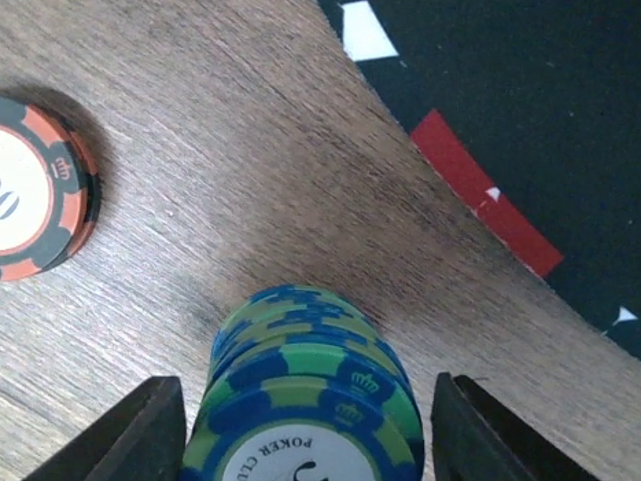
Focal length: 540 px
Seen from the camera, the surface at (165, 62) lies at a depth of 11.2 cm.
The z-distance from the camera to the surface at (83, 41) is 11.0 cm.
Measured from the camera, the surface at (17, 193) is 10.8 cm away.
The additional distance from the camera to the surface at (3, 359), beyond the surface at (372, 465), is 4.2 cm.
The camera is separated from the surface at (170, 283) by 12.3 cm.
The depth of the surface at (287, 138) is 11.6 cm.
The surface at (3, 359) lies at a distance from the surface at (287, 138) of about 8.7 cm.
